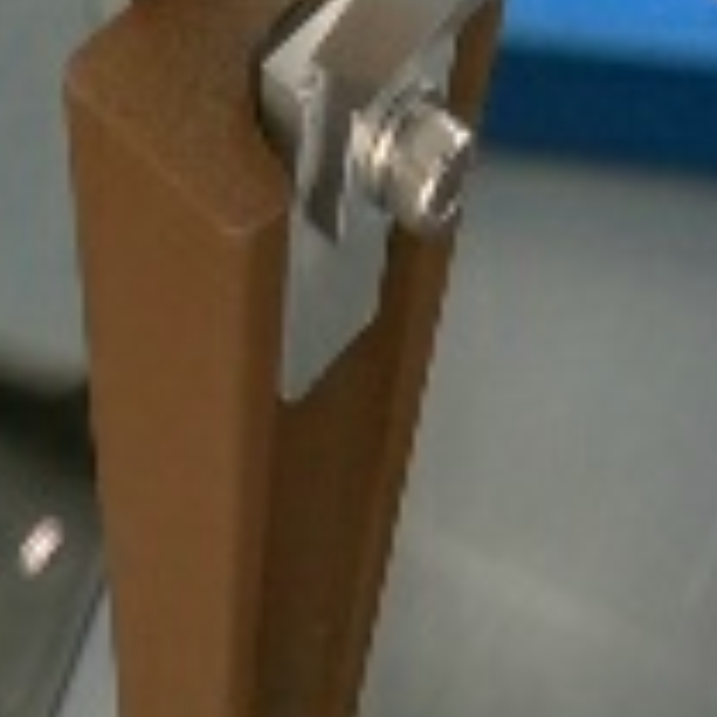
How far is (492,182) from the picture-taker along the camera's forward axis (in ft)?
1.37

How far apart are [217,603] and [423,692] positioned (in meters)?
0.21

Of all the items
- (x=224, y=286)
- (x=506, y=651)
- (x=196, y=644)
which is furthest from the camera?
(x=506, y=651)

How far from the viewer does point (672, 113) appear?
39.4cm

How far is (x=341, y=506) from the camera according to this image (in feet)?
0.63

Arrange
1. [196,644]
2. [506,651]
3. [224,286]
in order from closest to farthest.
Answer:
[224,286] < [196,644] < [506,651]

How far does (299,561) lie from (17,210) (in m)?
0.26

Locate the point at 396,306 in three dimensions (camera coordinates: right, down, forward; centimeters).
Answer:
(0.5, -0.6, 16.7)

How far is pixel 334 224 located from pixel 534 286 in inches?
11.29

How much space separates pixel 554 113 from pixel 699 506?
0.12 metres

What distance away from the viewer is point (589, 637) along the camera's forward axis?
35.8 centimetres

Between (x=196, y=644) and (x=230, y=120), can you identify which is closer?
(x=230, y=120)

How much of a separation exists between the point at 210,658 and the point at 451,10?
0.09 metres

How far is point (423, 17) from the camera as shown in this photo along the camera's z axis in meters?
0.11

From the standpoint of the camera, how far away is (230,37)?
0.411 ft

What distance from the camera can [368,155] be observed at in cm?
11.6

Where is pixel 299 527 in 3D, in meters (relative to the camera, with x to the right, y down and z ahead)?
(-0.011, 0.023, 0.192)

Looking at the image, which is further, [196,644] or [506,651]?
[506,651]

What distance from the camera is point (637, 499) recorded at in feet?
1.23

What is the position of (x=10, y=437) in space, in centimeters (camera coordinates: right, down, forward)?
(-12.4, 2.1, 37.2)

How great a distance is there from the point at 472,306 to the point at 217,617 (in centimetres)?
25.2

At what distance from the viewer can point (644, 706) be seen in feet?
1.15
